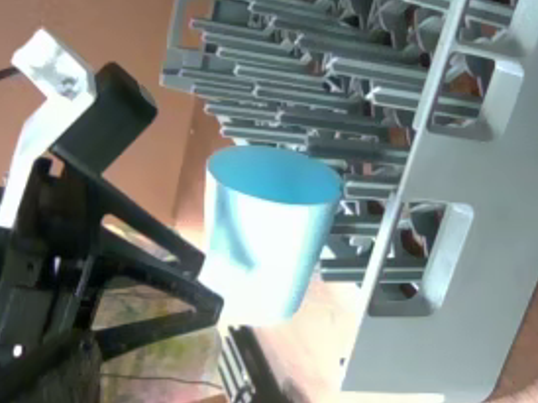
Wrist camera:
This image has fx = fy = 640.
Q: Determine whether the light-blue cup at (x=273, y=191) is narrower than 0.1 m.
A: yep
